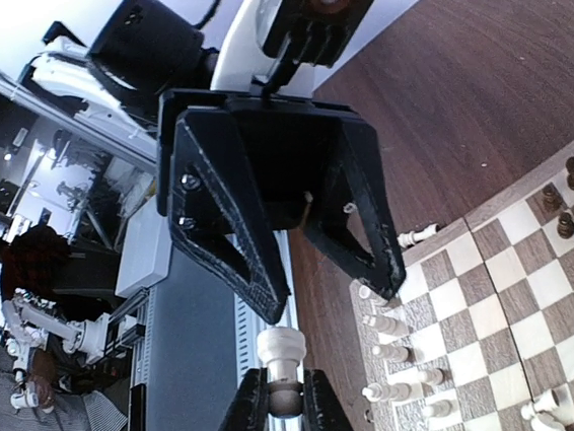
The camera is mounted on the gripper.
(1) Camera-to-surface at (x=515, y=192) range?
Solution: Approximately 26.0 centimetres.
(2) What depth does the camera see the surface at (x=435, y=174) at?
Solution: Around 36.4 centimetres.
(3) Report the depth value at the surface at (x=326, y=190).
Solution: Approximately 16.6 centimetres.
